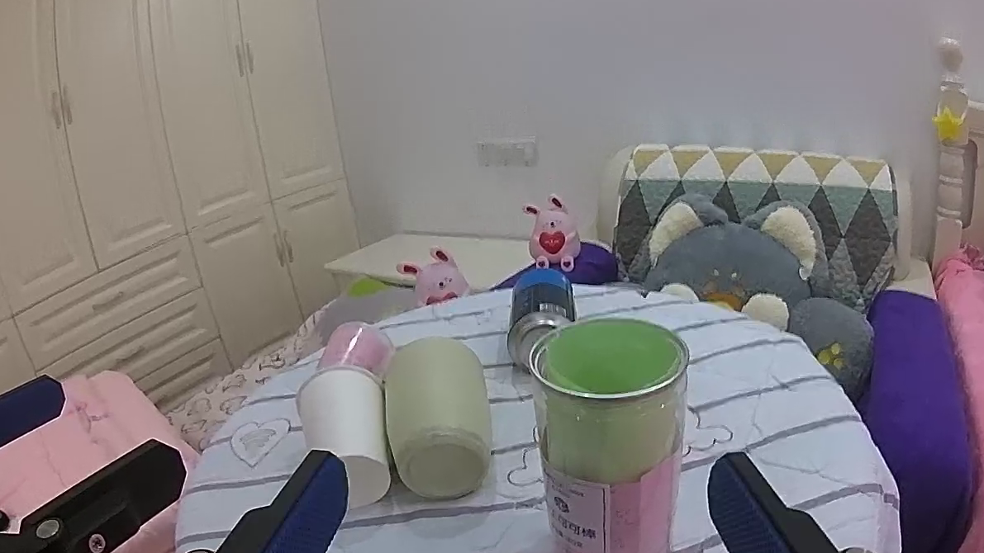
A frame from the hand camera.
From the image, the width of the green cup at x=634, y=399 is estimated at 6 centimetres.
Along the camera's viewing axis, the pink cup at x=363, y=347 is 44 centimetres out.
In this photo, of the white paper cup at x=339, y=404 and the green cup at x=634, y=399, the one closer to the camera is the green cup.
